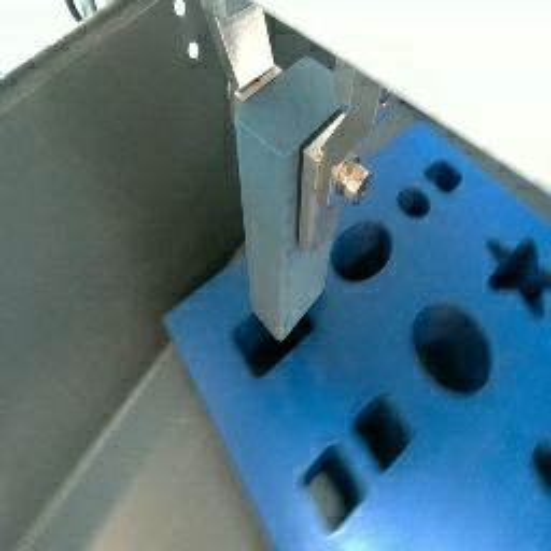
Range to the point at (218, 278)?
Options: 65.3 centimeters | 20.8 centimeters | 36.9 centimeters | 115.7 centimeters
-> 20.8 centimeters
How far off is the point at (175, 476) from whoever took this picture?
Options: 10.3 centimeters | 20.6 centimeters | 5.2 centimeters | 41.1 centimeters
-> 20.6 centimeters
From where the camera stands, is the point at (313, 343) or the point at (164, 285) closer?
Options: the point at (313, 343) | the point at (164, 285)
-> the point at (313, 343)
